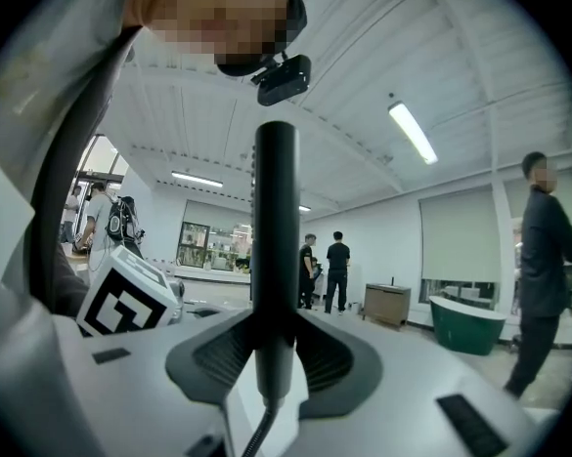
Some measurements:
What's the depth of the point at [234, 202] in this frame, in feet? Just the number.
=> 15.0
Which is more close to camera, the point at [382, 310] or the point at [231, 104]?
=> point at [231, 104]
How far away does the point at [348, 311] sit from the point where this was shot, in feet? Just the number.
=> 9.3
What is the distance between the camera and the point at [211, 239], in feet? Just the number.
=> 14.0
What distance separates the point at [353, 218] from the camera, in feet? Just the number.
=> 12.3
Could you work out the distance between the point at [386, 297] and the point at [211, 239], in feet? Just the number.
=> 15.3
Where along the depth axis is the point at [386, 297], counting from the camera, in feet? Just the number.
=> 7.0
